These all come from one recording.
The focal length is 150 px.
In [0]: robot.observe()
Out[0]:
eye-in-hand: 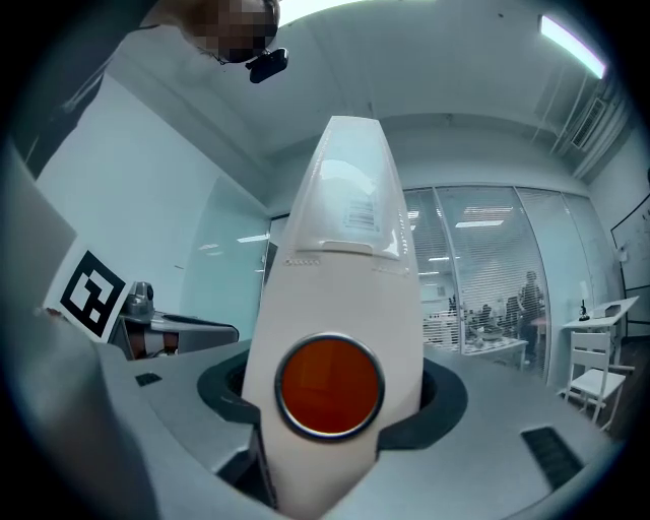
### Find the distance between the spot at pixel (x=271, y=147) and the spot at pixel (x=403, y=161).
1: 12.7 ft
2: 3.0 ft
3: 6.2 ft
3

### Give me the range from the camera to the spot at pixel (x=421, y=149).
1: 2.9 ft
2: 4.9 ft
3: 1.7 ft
2

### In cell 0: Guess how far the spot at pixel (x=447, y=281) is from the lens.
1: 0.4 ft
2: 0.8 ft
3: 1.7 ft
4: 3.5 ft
4

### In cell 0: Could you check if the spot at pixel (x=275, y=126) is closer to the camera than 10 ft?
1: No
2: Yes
2

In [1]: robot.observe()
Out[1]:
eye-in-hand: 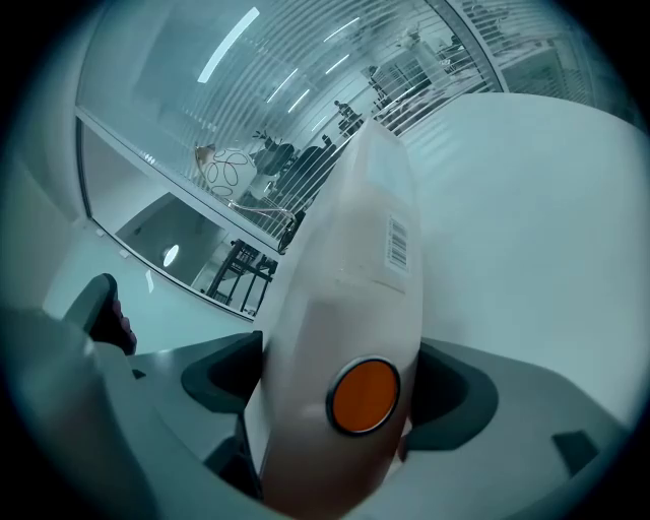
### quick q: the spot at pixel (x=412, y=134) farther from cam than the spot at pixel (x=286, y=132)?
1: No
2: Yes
1

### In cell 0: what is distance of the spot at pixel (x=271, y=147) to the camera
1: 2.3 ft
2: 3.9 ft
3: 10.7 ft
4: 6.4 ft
4

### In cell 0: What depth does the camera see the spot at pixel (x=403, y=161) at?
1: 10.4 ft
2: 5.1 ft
2

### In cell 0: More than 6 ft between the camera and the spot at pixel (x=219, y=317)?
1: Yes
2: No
2

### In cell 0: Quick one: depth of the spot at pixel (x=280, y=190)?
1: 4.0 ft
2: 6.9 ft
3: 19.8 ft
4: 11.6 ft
2

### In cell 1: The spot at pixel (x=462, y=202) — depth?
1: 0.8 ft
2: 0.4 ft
2

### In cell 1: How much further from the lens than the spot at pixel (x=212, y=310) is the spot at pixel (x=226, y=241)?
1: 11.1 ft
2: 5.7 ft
1

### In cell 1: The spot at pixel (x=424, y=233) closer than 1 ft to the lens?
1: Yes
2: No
1

